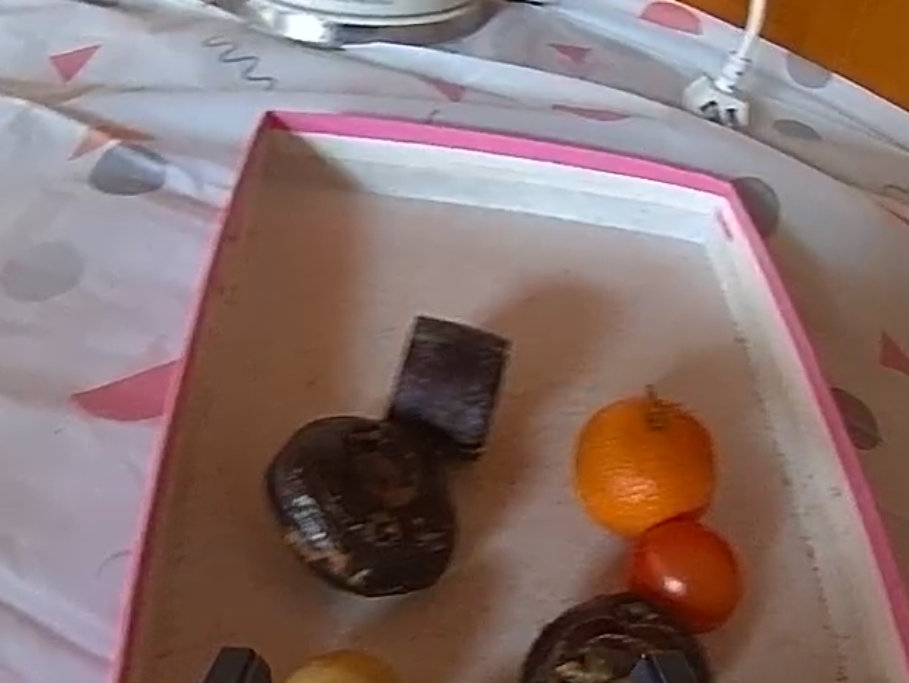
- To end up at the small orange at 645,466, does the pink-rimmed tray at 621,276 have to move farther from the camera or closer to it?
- Closer
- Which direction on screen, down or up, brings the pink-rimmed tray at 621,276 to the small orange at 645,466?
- Down
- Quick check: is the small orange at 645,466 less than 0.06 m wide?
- Yes
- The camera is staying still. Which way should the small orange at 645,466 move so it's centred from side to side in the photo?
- Left
